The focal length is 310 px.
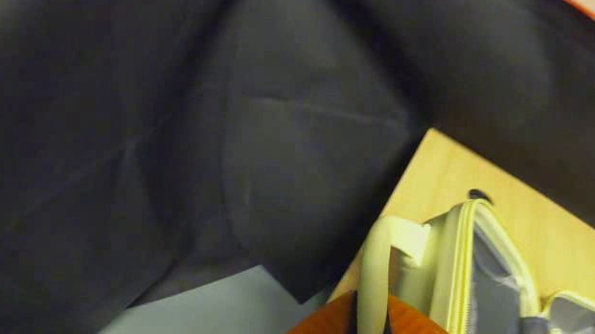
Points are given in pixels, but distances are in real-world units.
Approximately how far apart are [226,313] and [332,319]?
36.72 inches

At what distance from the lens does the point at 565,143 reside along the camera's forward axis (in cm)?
40.1

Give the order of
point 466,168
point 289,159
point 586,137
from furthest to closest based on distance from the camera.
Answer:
1. point 289,159
2. point 466,168
3. point 586,137

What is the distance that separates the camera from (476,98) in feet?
1.571

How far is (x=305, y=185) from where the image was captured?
2.464 ft

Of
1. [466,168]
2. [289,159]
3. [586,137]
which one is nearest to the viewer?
[586,137]

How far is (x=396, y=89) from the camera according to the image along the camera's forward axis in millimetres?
579

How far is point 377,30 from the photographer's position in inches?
19.89

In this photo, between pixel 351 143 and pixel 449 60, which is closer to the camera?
pixel 449 60

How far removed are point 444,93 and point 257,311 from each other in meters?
0.895

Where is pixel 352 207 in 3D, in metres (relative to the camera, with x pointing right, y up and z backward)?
(0.140, -0.119, -0.778)

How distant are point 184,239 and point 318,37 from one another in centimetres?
66.7

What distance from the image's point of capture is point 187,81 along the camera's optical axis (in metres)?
0.572

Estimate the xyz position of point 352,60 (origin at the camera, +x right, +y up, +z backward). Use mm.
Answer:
(100, 242, -572)

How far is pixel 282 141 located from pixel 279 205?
20.1cm

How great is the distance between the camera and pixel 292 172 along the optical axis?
73.6 cm

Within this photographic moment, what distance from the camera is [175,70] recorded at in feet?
1.729

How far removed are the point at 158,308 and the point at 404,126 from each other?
0.968m

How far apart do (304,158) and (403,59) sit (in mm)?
336

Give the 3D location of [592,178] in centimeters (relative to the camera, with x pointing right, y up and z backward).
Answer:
(57.2, -2.4, -39.4)

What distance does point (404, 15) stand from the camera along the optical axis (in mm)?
456
